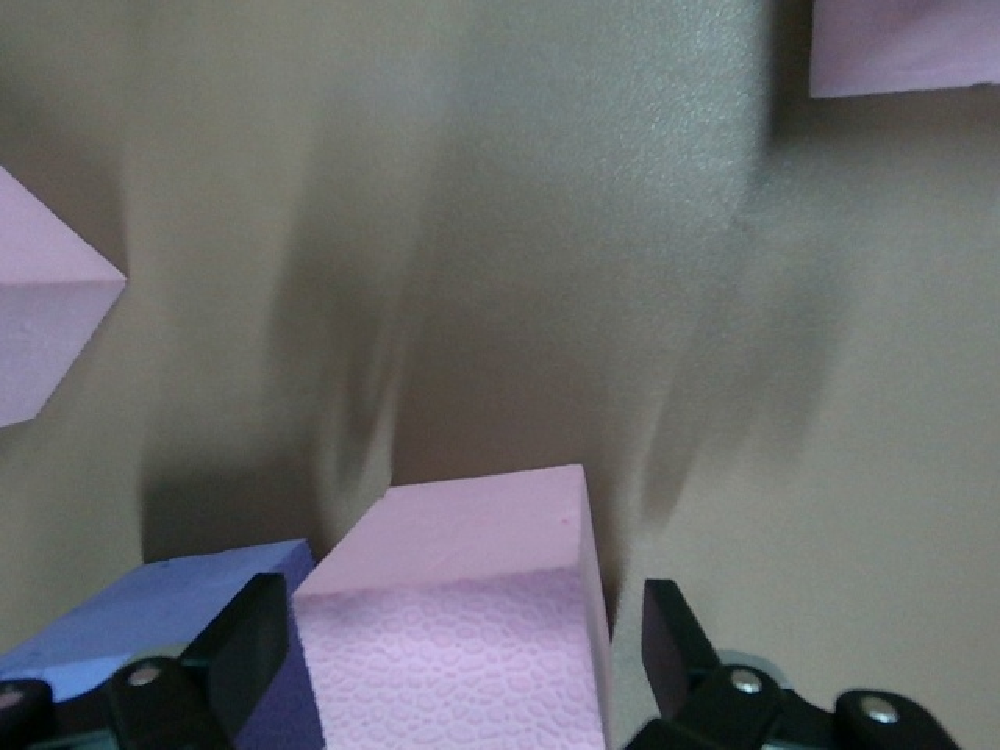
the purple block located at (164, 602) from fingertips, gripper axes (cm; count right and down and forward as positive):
(-8, 0, 0)
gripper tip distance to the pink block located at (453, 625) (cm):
5
